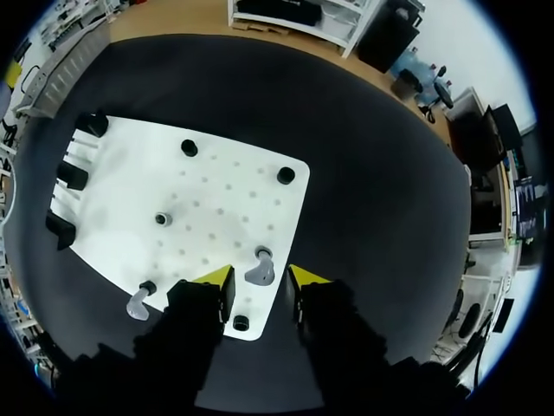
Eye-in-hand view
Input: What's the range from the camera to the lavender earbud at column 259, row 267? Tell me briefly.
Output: The depth is 4.1 inches.
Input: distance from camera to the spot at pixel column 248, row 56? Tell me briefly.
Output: I'd say 6.8 inches.
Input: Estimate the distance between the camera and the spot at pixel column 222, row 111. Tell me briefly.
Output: It's 6.2 inches away.
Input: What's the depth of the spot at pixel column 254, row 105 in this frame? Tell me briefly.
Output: 6.4 inches or so.
